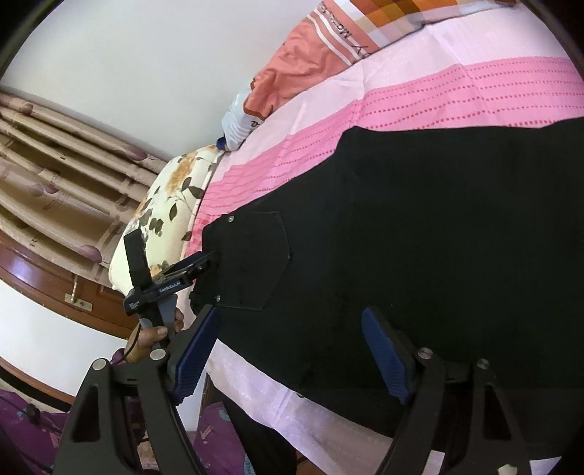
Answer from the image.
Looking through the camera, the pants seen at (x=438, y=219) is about 4.5 in away.
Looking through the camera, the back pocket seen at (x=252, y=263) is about 9.9 in away.
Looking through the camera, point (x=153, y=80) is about 20.4 in away.
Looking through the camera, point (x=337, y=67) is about 12.2 in away.
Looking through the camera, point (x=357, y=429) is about 4.3 in away.
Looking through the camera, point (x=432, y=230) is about 4.5 in away.
